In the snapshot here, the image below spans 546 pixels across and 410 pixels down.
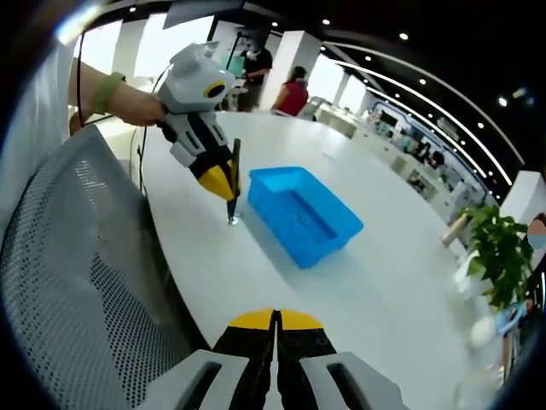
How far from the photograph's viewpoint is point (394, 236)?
0.380 m

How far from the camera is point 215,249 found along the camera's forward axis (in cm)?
22.3

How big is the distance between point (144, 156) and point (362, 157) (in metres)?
0.896

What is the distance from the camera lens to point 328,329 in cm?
18.7

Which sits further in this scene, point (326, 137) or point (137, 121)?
point (326, 137)

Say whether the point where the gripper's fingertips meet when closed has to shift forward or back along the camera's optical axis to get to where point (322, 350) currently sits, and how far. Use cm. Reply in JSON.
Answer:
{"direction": "back", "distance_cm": 6.7}

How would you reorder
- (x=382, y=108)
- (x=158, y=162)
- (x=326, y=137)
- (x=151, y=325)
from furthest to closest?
(x=382, y=108) > (x=326, y=137) > (x=158, y=162) > (x=151, y=325)

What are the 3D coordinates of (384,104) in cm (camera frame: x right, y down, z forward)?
(333.1, -352.9, 388.4)

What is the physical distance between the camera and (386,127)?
3.637 m

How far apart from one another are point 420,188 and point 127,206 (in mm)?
4437

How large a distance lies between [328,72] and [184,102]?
202.33 inches

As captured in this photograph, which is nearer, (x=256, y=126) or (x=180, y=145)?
(x=180, y=145)

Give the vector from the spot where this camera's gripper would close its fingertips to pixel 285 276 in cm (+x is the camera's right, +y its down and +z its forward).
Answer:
(1.0, 1.1, 10.1)

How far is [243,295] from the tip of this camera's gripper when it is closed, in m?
0.082

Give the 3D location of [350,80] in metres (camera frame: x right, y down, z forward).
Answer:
(2.206, -4.098, 3.750)

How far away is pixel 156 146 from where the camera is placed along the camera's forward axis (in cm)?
35.6

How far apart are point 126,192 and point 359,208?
0.477 meters

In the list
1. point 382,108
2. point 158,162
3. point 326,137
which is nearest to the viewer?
point 158,162

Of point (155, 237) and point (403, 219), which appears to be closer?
point (155, 237)

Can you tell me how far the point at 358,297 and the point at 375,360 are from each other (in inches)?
4.08

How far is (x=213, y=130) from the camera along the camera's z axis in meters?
0.207

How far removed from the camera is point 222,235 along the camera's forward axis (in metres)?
0.243

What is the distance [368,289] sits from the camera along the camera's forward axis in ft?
0.809

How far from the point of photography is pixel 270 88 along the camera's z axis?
320.2 centimetres

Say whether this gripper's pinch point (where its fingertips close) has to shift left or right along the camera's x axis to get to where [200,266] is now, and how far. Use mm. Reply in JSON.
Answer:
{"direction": "left", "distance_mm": 95}

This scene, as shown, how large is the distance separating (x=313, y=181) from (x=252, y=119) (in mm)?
543

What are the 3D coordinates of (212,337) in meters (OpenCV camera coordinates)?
(-0.064, 0.119, 0.147)
